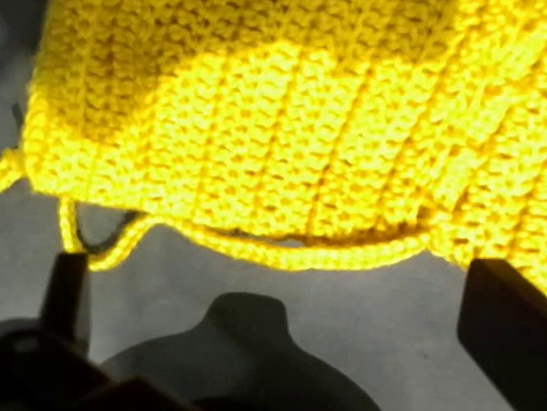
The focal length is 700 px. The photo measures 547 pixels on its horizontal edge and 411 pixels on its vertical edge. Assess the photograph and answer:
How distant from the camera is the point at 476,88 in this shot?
0.921ft

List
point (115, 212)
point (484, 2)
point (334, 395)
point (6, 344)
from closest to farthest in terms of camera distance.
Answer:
1. point (6, 344)
2. point (484, 2)
3. point (115, 212)
4. point (334, 395)

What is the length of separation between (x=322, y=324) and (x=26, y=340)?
25.2 cm

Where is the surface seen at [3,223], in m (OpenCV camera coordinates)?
(-0.134, 0.009, 0.330)

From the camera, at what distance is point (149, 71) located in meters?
0.282

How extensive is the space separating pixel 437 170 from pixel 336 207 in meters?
0.043

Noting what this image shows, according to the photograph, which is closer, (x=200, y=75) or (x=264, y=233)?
(x=200, y=75)

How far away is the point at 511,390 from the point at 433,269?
0.191 meters

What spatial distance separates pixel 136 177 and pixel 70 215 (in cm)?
5.1

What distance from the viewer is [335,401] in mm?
366

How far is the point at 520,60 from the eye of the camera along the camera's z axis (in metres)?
0.277

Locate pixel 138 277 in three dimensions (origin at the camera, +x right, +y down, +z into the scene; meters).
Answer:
(-0.067, 0.036, 0.341)

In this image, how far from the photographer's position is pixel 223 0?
10.82 inches

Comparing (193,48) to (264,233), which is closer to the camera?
(193,48)

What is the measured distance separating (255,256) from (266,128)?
5.6cm

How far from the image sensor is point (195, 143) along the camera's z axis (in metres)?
0.295

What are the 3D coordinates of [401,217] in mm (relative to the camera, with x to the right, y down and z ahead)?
(52, 5, 304)

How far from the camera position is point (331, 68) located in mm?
281

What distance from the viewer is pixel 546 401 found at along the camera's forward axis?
5.51 inches

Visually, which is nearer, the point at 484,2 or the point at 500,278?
the point at 500,278

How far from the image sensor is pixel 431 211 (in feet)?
0.988

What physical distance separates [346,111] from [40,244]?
0.161 m

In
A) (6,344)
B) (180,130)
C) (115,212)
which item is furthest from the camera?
(115,212)
